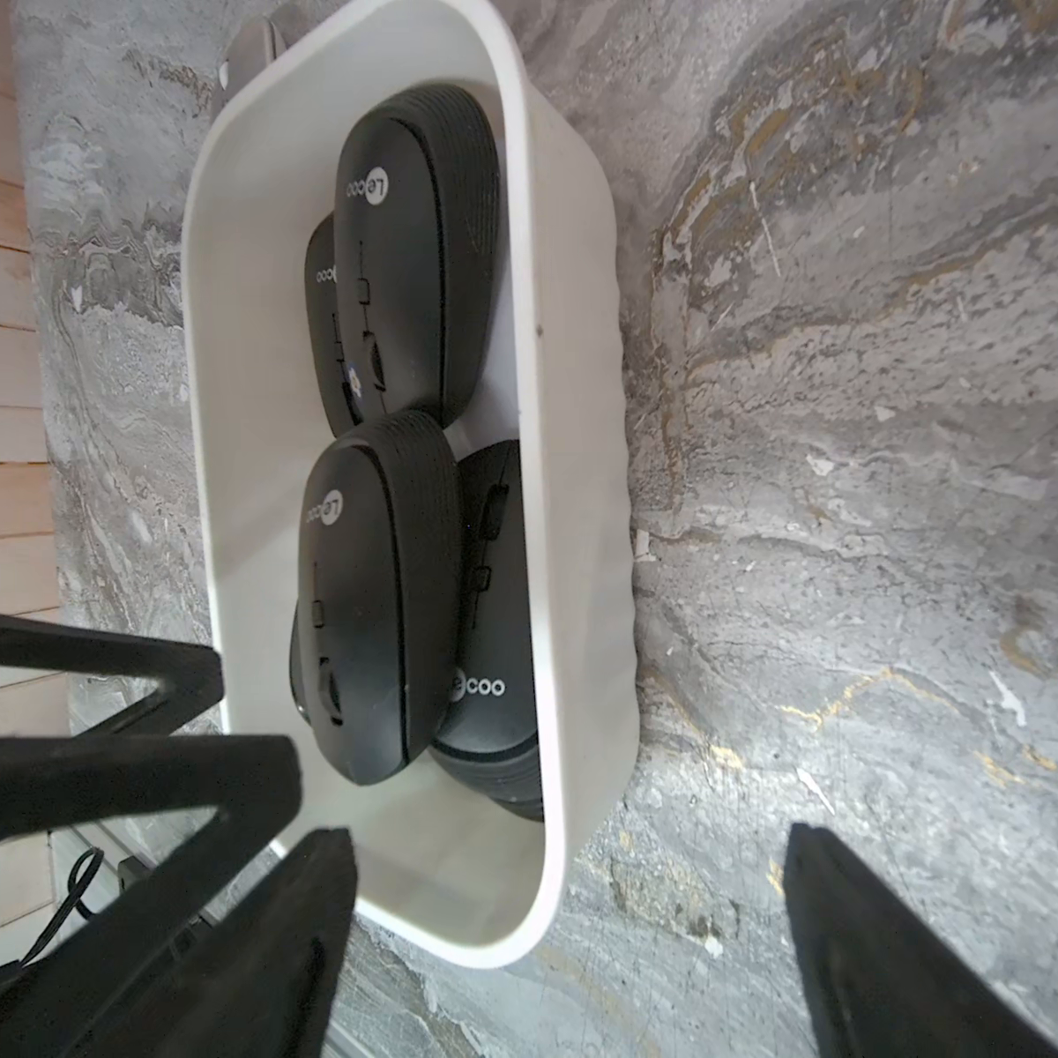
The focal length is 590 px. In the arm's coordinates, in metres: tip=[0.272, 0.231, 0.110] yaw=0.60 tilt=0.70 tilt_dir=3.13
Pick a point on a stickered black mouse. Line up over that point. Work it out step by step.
Stickered black mouse: at (487, 736)
Spot straight below the gripper: (766, 681)
Offset right in the picture ≈ -0.055 m
Offset up in the picture ≈ -0.008 m
Picture right, in the arm's axes = (cos(yaw), sin(yaw)) = (cos(0.60), sin(0.60)) = (0.825, 0.565)
Picture up, in the arm's axes = (-sin(yaw), cos(yaw)) = (-0.565, 0.825)
Move = offset right × picture right + offset up × picture up = -0.055 × (0.825, 0.565) + (-0.008) × (-0.565, 0.825) = (-0.041, -0.038) m
New position = tip + move = (0.272, 0.231) + (-0.041, -0.038) = (0.231, 0.193) m
Length of the move = √((-0.041)² + (-0.038)²) = 0.056 m
Lined up before the move (within 0.02 m)? 0.056 ≥ 0.02, so no
